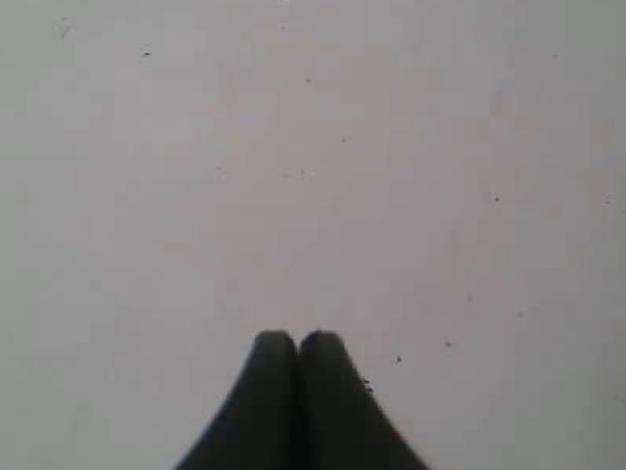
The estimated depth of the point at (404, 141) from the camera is 35.7 centimeters.
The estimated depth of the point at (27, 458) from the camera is 30.5 centimeters.
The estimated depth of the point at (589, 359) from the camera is 29.6 centimeters.
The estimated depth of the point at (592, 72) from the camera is 36.2 centimeters.
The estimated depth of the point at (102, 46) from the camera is 41.6 centimeters.
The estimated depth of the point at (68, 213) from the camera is 36.1 centimeters.
